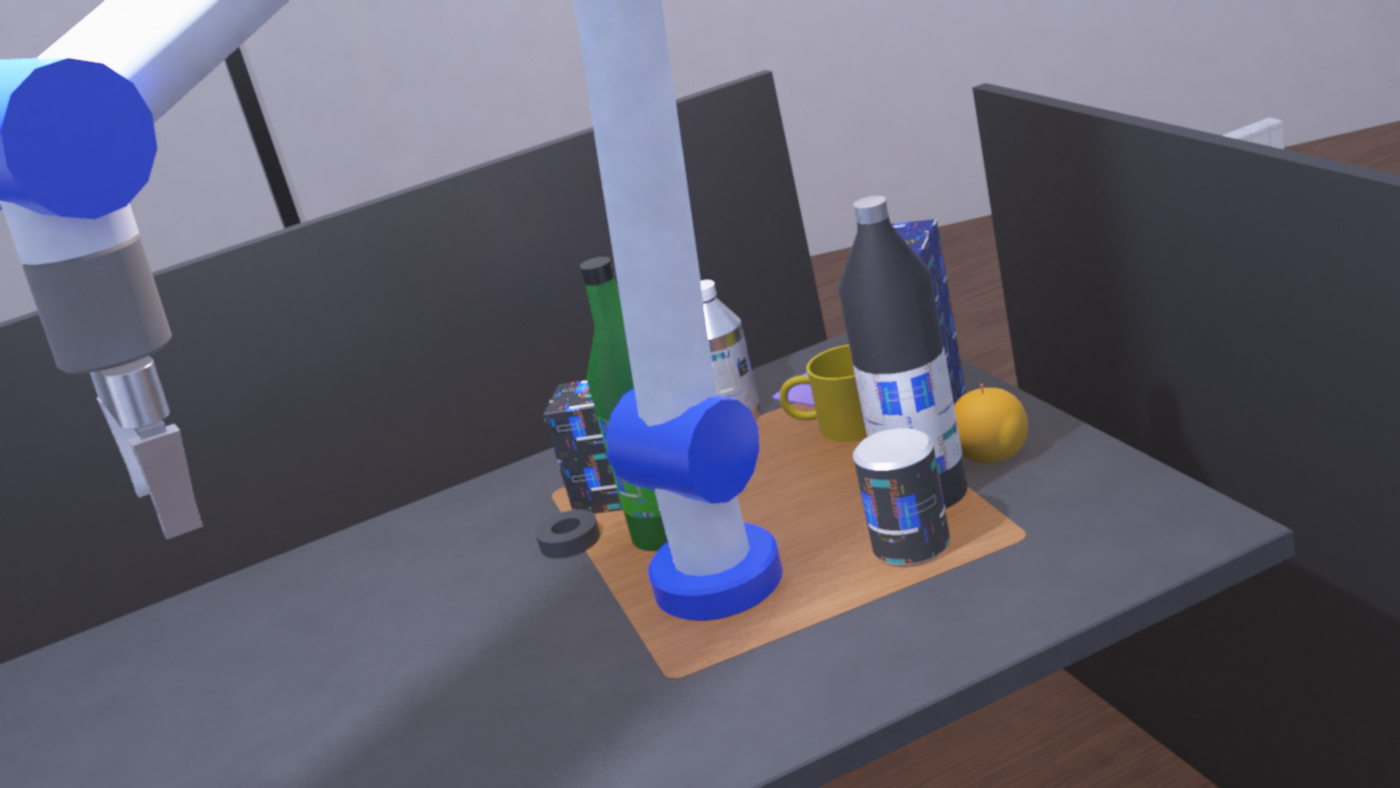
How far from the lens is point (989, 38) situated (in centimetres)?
390.0

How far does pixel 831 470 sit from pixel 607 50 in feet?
1.837

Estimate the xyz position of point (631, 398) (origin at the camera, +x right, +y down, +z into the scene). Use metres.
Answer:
(-0.063, 0.004, 1.400)

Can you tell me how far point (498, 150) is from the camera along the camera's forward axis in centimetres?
395.5

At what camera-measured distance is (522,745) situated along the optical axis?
1.302 metres

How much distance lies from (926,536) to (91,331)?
29.88 inches

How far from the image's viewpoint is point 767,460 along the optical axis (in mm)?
1673

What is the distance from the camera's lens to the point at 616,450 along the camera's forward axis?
4.571ft

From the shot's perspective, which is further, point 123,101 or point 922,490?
point 922,490

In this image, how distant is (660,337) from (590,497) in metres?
0.361

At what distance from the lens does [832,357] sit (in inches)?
67.51

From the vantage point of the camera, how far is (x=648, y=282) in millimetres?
1313

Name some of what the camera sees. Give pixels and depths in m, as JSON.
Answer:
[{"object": "can", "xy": [902, 497], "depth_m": 1.383}]

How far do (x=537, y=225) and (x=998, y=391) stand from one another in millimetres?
695

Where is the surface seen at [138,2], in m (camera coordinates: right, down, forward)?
(-0.351, -0.245, 0.957)

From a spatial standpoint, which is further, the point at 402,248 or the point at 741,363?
the point at 402,248

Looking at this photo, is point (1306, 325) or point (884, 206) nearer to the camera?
point (884, 206)

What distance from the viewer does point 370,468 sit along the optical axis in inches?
77.66
